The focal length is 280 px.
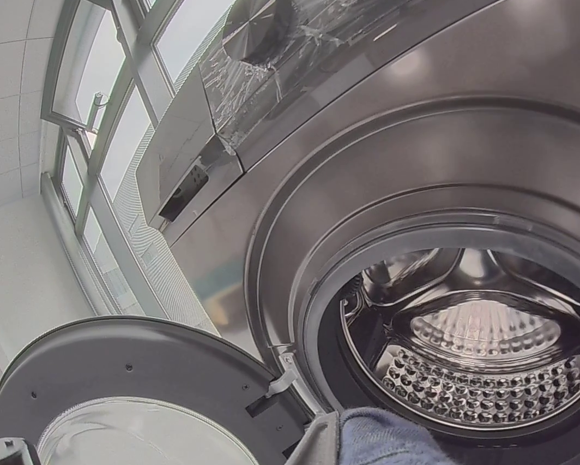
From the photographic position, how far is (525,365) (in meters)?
0.355

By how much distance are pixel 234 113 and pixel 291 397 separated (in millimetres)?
307

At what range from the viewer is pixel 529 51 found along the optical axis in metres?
0.097

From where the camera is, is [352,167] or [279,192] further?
[279,192]

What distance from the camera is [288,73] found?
0.179 m

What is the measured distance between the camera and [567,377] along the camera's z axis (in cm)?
27.9

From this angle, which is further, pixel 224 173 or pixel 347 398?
pixel 347 398

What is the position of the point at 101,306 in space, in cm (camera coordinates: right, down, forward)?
(-240.5, 86.0, 320.2)

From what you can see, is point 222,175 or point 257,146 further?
point 222,175

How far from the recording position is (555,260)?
119 mm

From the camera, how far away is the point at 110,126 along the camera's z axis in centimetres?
192.6

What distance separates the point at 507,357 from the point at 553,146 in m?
0.457

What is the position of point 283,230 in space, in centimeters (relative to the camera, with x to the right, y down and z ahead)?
(-0.5, -0.2, 24.5)

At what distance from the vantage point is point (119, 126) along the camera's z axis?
1.884m

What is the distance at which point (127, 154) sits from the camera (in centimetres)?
191.4

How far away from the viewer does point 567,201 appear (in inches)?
4.38

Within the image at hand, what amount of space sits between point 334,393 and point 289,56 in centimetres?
32.3

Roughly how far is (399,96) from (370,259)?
0.111 m

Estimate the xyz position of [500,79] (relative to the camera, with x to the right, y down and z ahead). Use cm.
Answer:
(10.3, -8.2, 11.2)

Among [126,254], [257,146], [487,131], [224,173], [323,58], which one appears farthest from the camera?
[126,254]

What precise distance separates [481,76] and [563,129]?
0.169 feet

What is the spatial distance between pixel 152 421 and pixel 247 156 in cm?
27.7

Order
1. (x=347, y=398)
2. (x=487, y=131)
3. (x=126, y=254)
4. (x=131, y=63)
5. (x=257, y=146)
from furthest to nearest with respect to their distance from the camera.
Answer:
(x=126, y=254) > (x=131, y=63) > (x=347, y=398) > (x=257, y=146) > (x=487, y=131)
